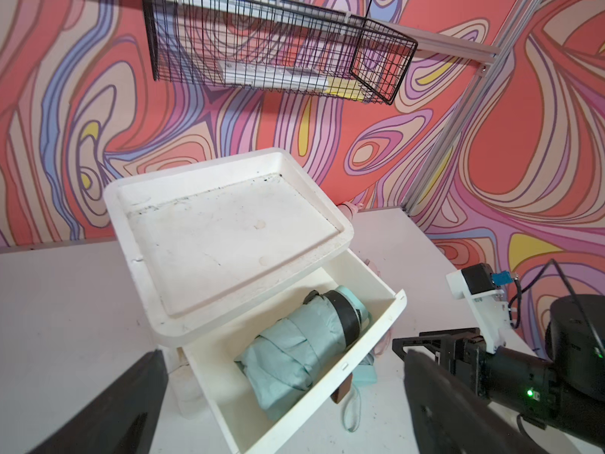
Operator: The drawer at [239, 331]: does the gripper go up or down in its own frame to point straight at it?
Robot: down
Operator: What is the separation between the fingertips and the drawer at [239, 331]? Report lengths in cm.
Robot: 24.3
